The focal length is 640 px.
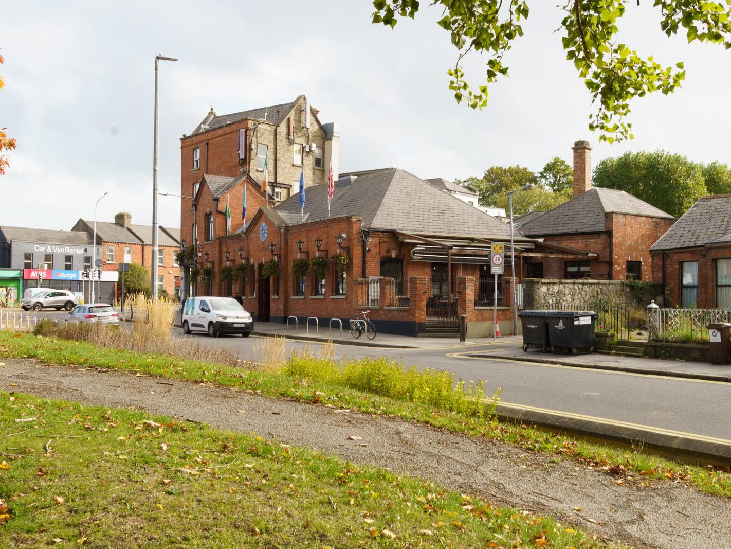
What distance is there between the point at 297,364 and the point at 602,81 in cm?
705

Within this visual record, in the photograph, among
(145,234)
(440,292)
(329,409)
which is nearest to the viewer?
(329,409)

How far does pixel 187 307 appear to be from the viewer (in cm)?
2861

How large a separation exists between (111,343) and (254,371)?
5546mm

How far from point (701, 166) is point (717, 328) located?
50.2 m

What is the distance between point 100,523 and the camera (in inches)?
161

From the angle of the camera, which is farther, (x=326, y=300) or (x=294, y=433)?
(x=326, y=300)

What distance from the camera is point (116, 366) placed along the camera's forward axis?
11.3 metres

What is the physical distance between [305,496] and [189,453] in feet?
4.63

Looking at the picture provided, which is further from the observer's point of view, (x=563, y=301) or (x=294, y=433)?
(x=563, y=301)

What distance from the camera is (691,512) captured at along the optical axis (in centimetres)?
523

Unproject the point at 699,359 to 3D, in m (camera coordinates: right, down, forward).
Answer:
(8.69, 2.20, 16.59)

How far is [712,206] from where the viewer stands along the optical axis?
29734 mm

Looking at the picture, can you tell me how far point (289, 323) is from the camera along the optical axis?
1359 inches

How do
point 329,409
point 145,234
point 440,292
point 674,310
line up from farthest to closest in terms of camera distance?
point 145,234 → point 440,292 → point 674,310 → point 329,409

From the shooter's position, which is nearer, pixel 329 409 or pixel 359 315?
pixel 329 409

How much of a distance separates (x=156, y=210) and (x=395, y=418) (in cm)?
1622

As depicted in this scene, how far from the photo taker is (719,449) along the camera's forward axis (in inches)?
272

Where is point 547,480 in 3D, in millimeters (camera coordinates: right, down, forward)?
(1690, 1907, 5922)

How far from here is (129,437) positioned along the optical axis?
20.1 feet

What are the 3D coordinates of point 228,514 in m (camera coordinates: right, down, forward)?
(-0.93, 1.63, 4.36)

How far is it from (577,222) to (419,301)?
13719 millimetres

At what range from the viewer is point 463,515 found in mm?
4730
